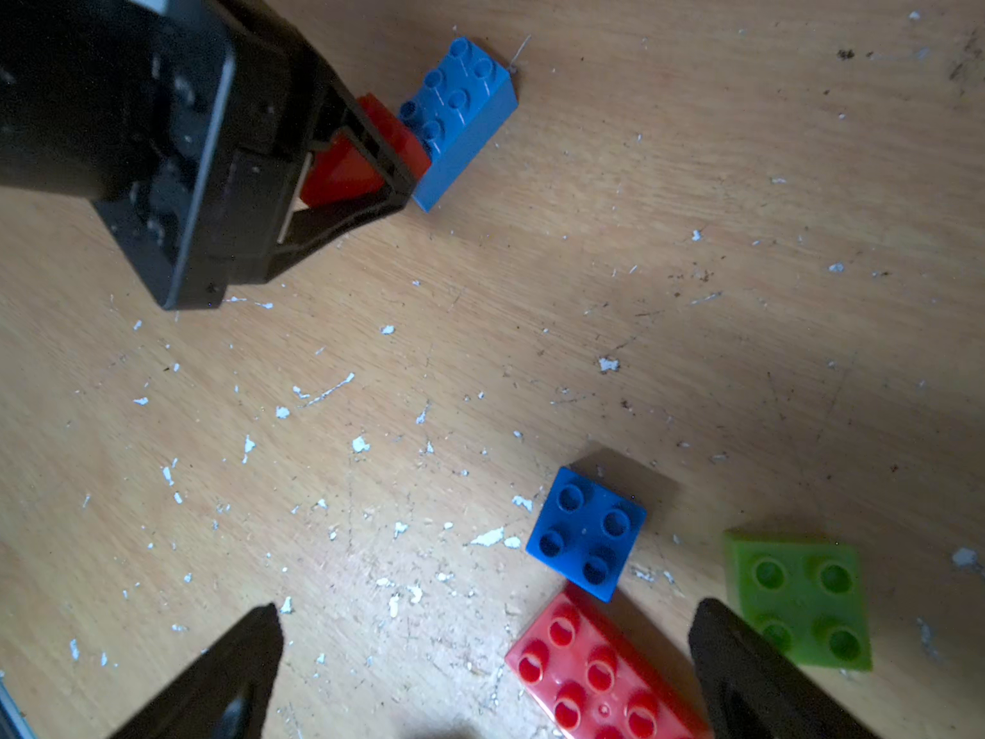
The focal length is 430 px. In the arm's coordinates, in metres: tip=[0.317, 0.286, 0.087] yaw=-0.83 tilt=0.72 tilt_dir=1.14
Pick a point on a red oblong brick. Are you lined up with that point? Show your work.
Red oblong brick: pixel (612, 686)
Going straight down, the gripper lands at: (539, 559)
Error right in the image ≈ 0.026 m
Error up in the image ≈ -0.031 m
Image right, in the arm's axes = (cos(yaw), sin(yaw)) = (cos(-0.83), sin(-0.83)) = (0.675, -0.738)
Image up, in the arm's axes = (-sin(yaw), cos(yaw)) = (0.738, 0.675)
Move = error right × image right + error up × image up = 0.026 × (0.675, -0.738) + (-0.031) × (0.738, 0.675) = (-0.005, -0.040) m
New position = tip + move = (0.317, 0.286) + (-0.005, -0.040) = (0.312, 0.246) m
Length of the move = √((-0.005)² + (-0.040)²) = 0.040 m
Lined up (within 0.02 m)? 0.040 ≥ 0.02, so no
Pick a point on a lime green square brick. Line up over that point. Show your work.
Lime green square brick: pixel (799, 598)
Going straight down, the gripper lands at: (539, 559)
Error right in the image ≈ 0.079 m
Error up in the image ≈ -0.002 m
Image right, in the arm's axes = (cos(yaw), sin(yaw)) = (cos(-0.83), sin(-0.83)) = (0.675, -0.738)
Image up, in the arm's axes = (-sin(yaw), cos(yaw)) = (0.738, 0.675)
Move = error right × image right + error up × image up = 0.079 × (0.675, -0.738) + (-0.002) × (0.738, 0.675) = (0.052, -0.060) m
New position = tip + move = (0.317, 0.286) + (0.052, -0.060) = (0.369, 0.226) m
Length of the move = √(0.052² + (-0.060)²) = 0.079 m
Already lined up (within 0.02 m)? 0.079 ≥ 0.02, so no
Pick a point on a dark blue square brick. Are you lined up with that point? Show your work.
Dark blue square brick: pixel (584, 531)
Going straight down, the gripper lands at: (539, 559)
Error right in the image ≈ 0.019 m
Error up in the image ≈ 0.012 m
Image right, in the arm's axes = (cos(yaw), sin(yaw)) = (cos(-0.83), sin(-0.83)) = (0.675, -0.738)
Image up, in the arm's axes = (-sin(yaw), cos(yaw)) = (0.738, 0.675)
Move = error right × image right + error up × image up = 0.019 × (0.675, -0.738) + 0.012 × (0.738, 0.675) = (0.022, -0.006) m
New position = tip + move = (0.317, 0.286) + (0.022, -0.006) = (0.339, 0.280) m
Length of the move = √(0.022² + (-0.006)²) = 0.023 m
Lined up (within 0.02 m)? 0.023 ≥ 0.02, so no
